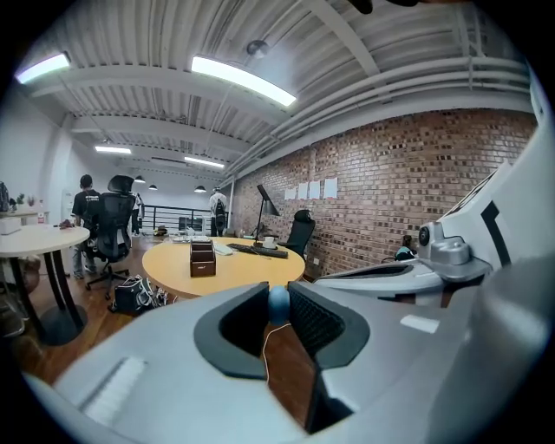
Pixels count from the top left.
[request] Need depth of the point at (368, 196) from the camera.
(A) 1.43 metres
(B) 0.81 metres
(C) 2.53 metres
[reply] A
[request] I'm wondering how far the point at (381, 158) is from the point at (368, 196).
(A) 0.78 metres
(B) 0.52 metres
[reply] B
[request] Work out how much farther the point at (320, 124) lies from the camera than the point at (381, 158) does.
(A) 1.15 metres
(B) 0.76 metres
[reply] B
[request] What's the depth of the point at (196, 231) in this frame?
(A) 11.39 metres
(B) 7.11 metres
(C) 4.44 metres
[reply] C
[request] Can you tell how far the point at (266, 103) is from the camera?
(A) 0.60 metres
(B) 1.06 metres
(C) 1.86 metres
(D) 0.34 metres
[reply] C
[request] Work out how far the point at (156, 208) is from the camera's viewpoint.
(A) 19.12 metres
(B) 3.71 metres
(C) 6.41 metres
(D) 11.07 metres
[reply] B
